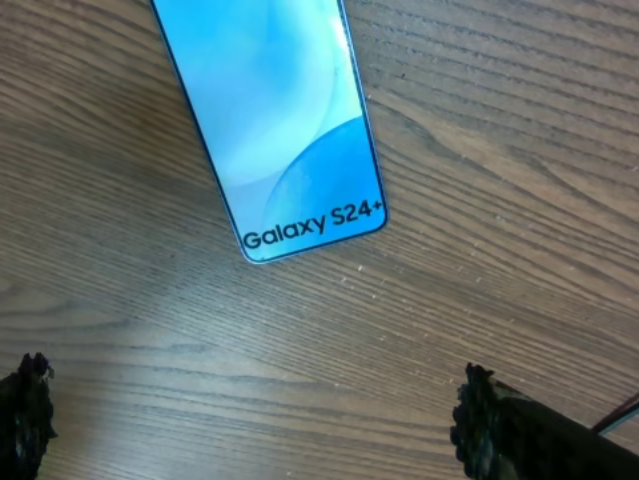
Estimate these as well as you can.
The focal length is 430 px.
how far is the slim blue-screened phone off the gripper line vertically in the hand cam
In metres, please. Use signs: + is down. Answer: -0.035
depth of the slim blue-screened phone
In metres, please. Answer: 0.195
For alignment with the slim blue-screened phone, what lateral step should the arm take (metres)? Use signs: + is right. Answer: +0.009
